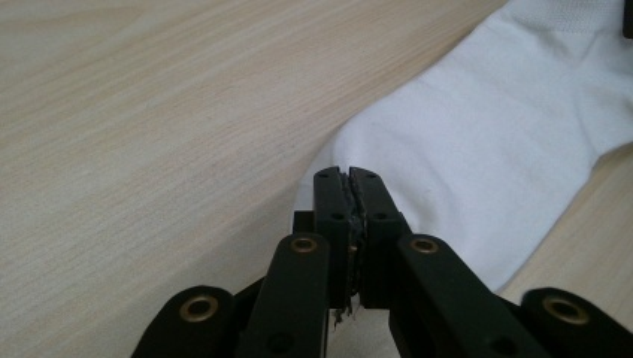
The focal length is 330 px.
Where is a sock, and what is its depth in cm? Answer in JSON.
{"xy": [478, 149], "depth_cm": 13.5}
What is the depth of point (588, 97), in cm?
16.9
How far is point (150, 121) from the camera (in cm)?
13.0
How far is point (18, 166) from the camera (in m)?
0.115
